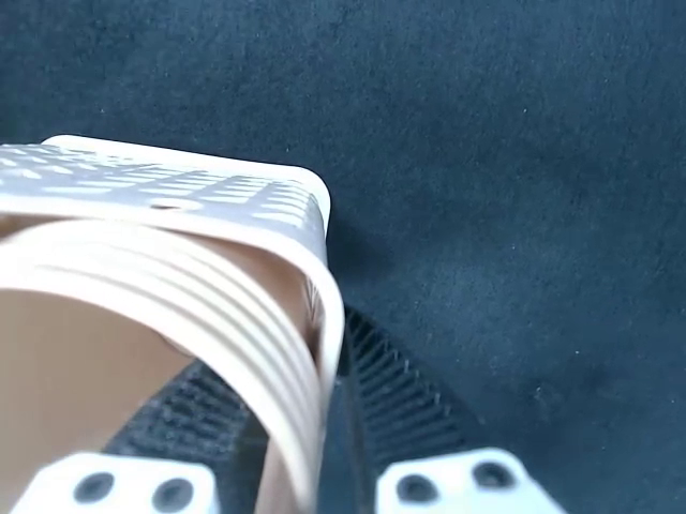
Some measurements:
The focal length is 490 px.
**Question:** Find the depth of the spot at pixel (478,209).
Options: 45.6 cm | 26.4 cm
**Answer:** 26.4 cm

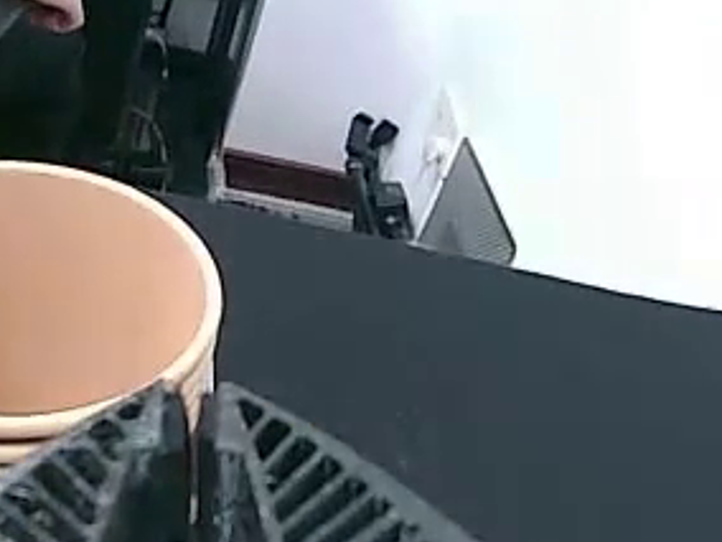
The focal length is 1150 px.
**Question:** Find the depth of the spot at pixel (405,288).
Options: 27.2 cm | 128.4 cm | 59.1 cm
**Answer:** 59.1 cm

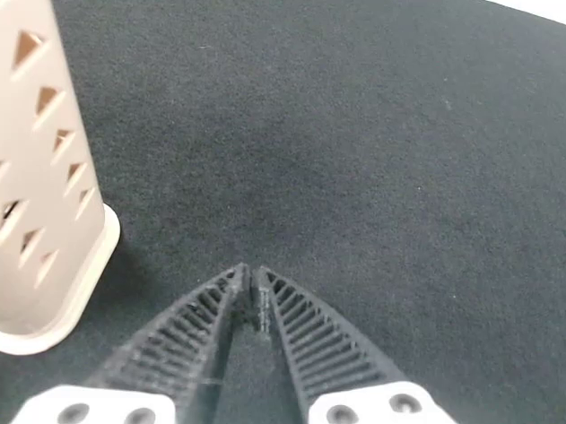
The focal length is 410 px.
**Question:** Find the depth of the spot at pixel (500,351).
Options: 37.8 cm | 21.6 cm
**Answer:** 21.6 cm

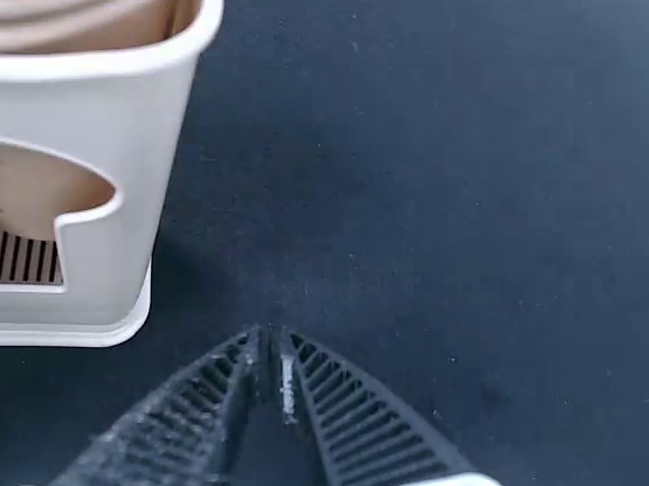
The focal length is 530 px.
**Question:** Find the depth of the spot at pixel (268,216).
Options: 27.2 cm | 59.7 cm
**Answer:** 27.2 cm

